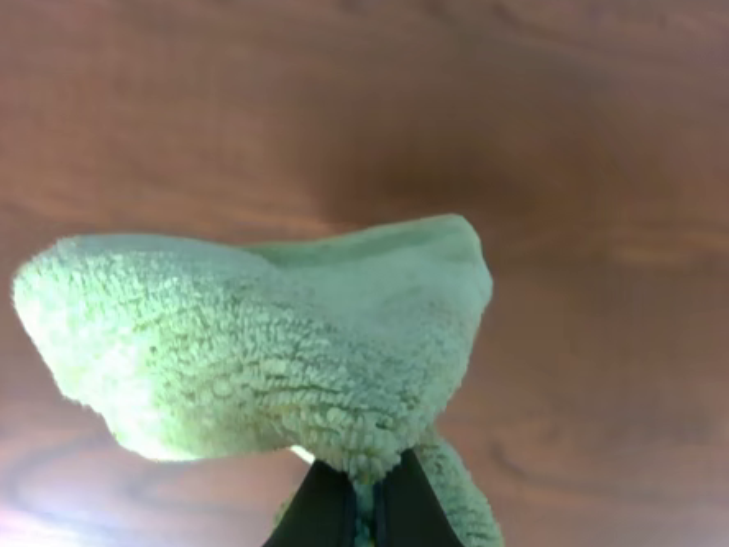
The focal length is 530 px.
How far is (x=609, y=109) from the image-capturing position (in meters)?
0.582

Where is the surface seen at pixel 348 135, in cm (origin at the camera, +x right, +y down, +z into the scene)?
(-1.5, -13.7, 53.0)

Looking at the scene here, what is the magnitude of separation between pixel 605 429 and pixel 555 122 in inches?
12.47

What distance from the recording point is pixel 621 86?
59.1cm

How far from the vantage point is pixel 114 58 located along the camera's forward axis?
511 mm

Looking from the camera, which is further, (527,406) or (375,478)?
(527,406)

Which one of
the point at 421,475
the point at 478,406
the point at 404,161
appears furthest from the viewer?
the point at 404,161

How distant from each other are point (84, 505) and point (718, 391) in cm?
59.2

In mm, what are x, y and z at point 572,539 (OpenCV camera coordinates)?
(187, 240, 475)

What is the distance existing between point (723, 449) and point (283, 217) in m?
0.482

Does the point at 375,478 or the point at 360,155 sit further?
the point at 360,155

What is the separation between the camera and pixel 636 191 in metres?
0.564

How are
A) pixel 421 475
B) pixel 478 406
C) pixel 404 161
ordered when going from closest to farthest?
pixel 421 475 < pixel 478 406 < pixel 404 161

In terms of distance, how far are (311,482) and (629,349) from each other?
52.4 centimetres

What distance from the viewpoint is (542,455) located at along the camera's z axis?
1.598 feet

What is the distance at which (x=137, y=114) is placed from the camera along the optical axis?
1.648ft

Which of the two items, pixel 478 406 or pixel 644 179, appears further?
pixel 644 179

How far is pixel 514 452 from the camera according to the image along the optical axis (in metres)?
0.484

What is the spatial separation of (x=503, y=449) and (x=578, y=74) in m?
0.407

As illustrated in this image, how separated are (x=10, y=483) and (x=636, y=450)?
1.795 ft

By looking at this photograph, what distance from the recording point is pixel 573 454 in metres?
0.492

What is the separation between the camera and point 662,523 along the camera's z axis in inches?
19.27

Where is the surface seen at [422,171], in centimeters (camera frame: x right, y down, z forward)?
(5.8, -10.1, 53.3)
